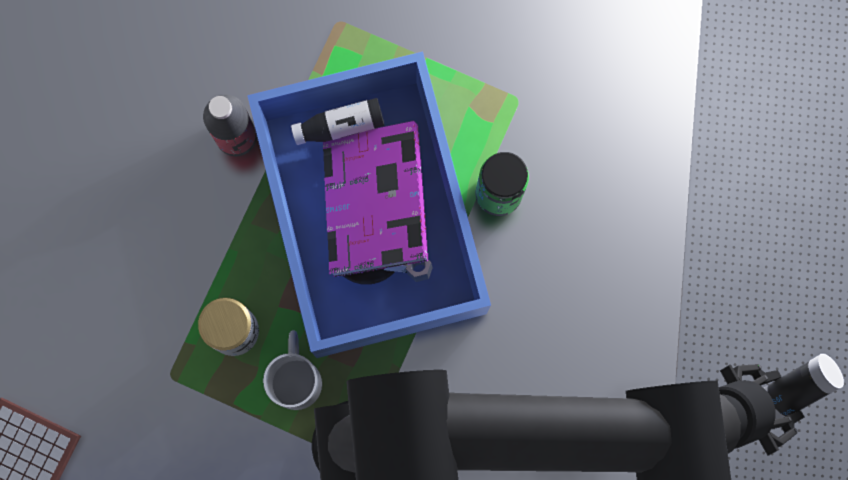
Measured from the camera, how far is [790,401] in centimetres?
168.7

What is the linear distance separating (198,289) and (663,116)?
2.459 ft

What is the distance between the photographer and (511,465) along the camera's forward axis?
1.405 metres

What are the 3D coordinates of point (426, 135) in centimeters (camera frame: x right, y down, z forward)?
(0.4, -15.8, 212.2)

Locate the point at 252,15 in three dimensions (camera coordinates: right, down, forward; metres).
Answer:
(-0.264, -0.345, 2.154)

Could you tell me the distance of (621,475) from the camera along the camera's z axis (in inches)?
80.63

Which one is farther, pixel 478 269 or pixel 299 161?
pixel 299 161

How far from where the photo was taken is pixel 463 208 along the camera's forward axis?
1.985m

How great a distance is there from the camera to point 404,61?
2019 millimetres

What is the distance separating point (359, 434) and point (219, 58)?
0.945 m

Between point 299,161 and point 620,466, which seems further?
point 299,161

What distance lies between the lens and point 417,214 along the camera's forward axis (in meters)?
1.975

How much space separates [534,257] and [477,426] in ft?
2.447

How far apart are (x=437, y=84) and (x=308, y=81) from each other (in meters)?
0.224

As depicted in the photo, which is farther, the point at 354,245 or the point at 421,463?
the point at 354,245

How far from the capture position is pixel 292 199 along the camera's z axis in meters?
2.105

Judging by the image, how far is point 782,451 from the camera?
2.902 meters
